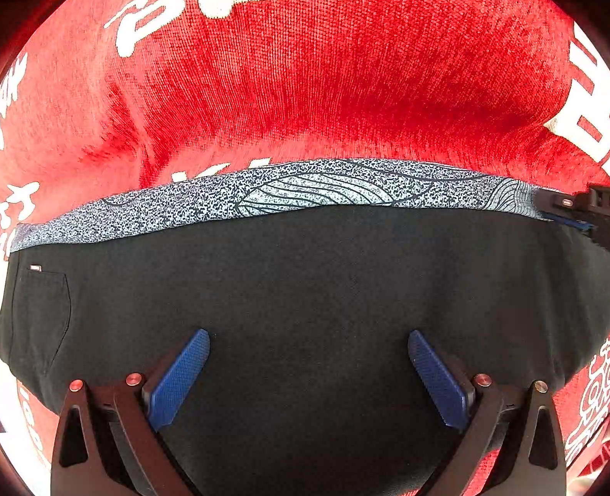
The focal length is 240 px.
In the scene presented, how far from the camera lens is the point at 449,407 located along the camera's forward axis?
6.5 centimetres

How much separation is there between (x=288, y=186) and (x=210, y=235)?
5.4 centimetres

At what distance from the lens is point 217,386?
0.115 m

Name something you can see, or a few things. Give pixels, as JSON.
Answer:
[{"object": "back pocket", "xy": [39, 308]}]

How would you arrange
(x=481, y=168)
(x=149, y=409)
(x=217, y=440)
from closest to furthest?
(x=149, y=409) → (x=217, y=440) → (x=481, y=168)

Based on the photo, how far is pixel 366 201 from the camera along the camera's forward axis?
0.135 metres

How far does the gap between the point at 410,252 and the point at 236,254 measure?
0.098 meters

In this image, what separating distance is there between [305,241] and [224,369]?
8.8 centimetres

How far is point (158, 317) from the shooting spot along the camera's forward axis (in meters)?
0.119

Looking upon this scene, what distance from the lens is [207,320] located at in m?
0.119

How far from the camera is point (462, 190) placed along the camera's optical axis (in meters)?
0.128

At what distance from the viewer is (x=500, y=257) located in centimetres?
12.2

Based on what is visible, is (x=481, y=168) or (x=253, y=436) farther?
(x=481, y=168)

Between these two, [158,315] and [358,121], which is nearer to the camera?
[158,315]

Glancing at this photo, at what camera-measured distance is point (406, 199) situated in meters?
0.132

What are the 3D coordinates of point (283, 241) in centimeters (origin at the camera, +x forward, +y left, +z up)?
(13.2, 1.2, 0.3)

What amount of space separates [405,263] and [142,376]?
0.465ft

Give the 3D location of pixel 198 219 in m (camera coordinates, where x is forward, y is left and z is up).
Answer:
(0.136, 0.066, 0.018)
